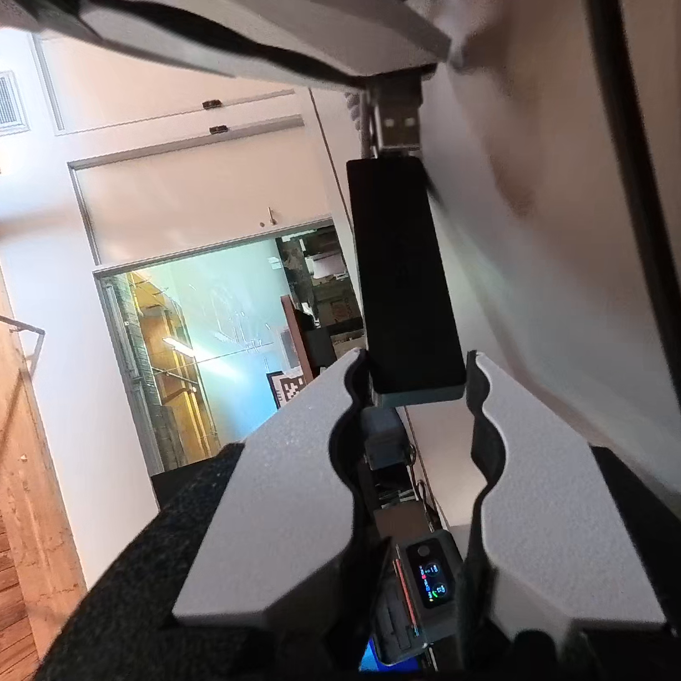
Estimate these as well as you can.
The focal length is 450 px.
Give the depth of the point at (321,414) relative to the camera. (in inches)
It's roughly 4.0 in from the lens.

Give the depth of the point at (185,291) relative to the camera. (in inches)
It's roughly 166.2 in from the lens.

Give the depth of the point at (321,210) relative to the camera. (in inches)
It's roughly 170.0 in from the lens.

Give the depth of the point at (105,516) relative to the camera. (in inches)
It's roughly 147.1 in from the lens.

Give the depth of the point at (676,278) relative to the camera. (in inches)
It's roughly 2.4 in from the lens.

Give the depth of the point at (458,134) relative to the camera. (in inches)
It's roughly 5.8 in from the lens.

